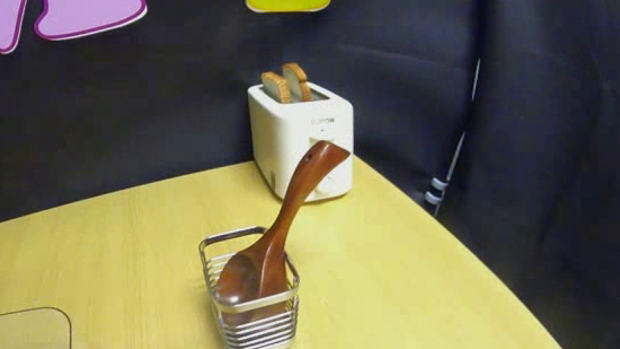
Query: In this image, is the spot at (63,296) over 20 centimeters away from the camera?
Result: yes
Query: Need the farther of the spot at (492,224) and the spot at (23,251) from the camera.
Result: the spot at (492,224)
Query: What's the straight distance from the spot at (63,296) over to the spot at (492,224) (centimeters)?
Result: about 78.7 centimeters
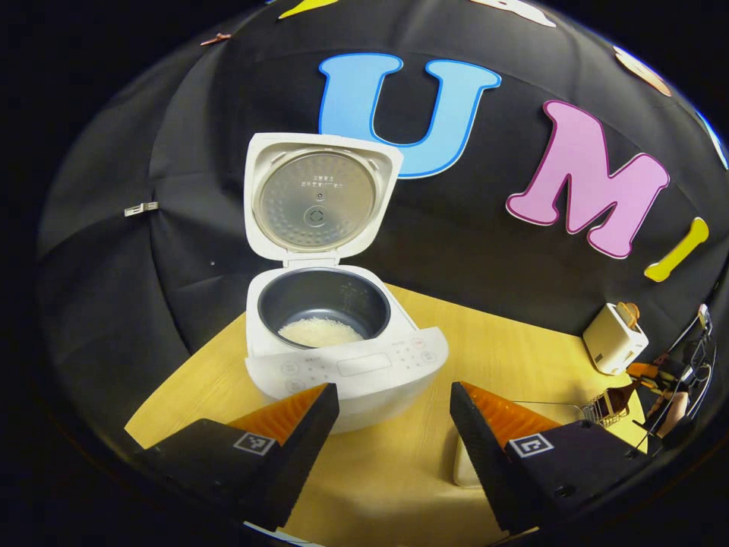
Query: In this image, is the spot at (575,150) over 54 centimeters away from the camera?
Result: no
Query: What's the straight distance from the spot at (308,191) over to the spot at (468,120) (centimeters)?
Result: about 30.2 centimeters
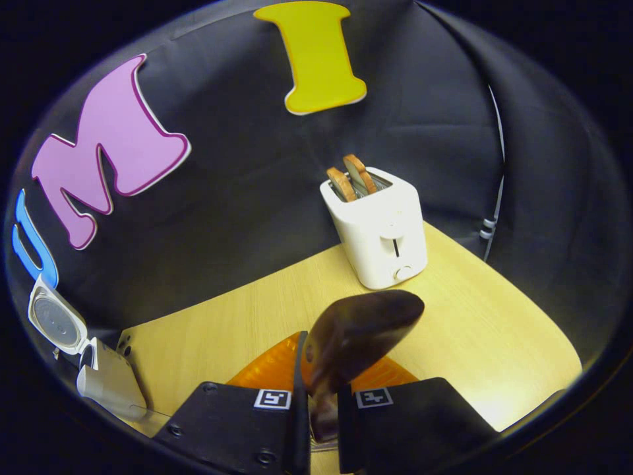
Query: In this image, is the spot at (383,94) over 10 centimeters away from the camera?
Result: yes
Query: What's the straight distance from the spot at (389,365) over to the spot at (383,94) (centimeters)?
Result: about 45.7 centimeters
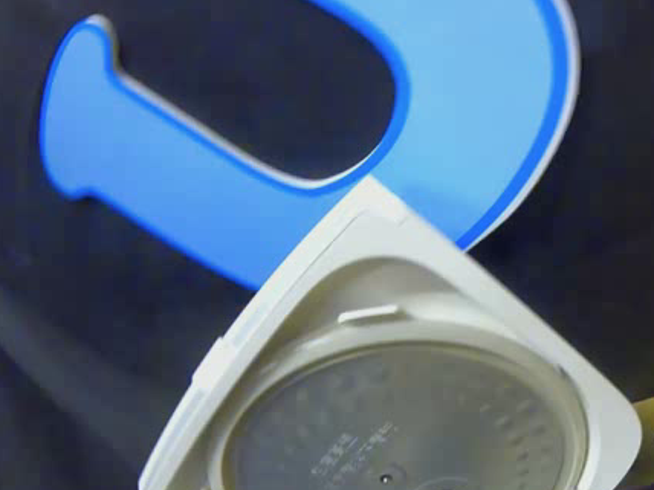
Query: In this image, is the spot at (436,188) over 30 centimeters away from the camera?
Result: no
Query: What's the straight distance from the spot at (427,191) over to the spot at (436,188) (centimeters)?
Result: about 0.5 centimeters
